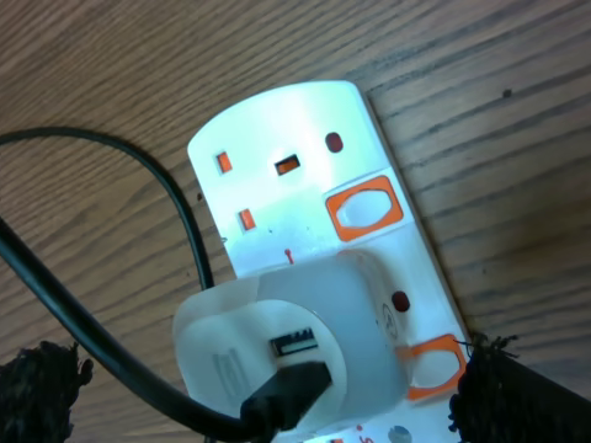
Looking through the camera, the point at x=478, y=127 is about 5 inches away.
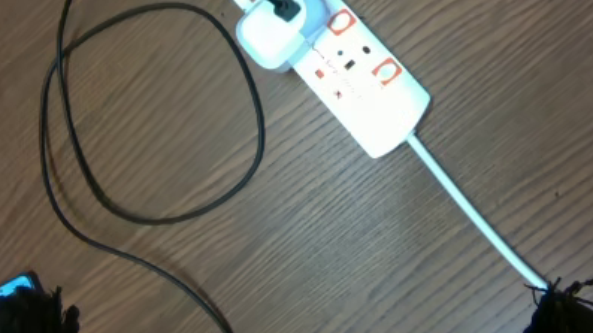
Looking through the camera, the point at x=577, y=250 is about 14 inches away.
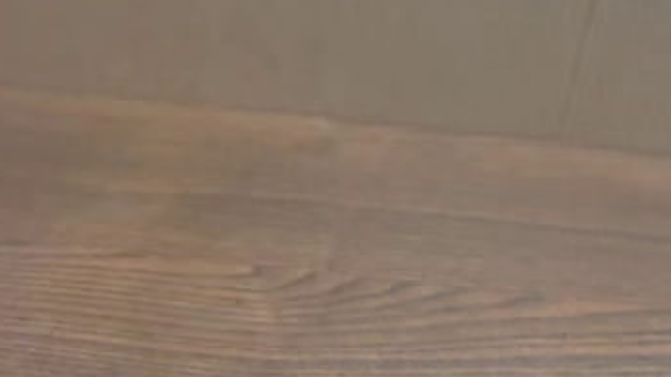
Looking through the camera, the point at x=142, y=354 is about 13 inches away.
